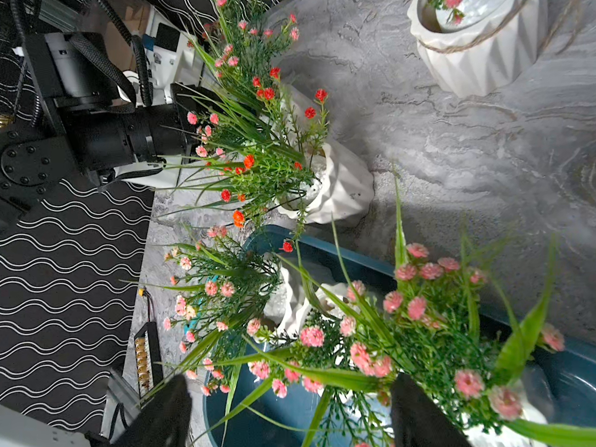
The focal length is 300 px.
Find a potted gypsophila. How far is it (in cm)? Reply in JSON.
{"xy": [479, 10], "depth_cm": 21.4}
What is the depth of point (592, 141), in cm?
21.7
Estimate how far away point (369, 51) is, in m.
0.37
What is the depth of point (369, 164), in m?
0.34
